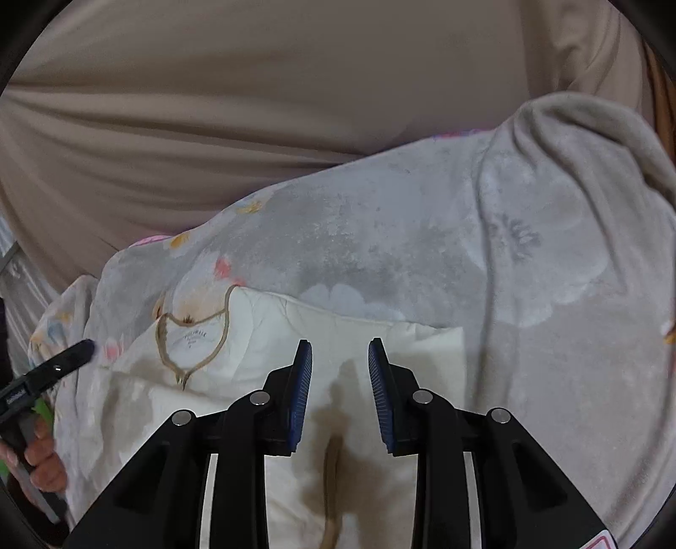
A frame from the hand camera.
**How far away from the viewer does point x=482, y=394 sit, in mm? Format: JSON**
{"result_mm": 159}

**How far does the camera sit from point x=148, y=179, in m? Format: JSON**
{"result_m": 0.360}

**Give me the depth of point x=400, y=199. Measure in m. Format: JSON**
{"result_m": 0.293}

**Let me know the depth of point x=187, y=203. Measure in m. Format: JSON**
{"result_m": 0.430}

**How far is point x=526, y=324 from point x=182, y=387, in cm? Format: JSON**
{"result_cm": 34.7}

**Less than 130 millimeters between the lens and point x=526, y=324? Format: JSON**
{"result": false}

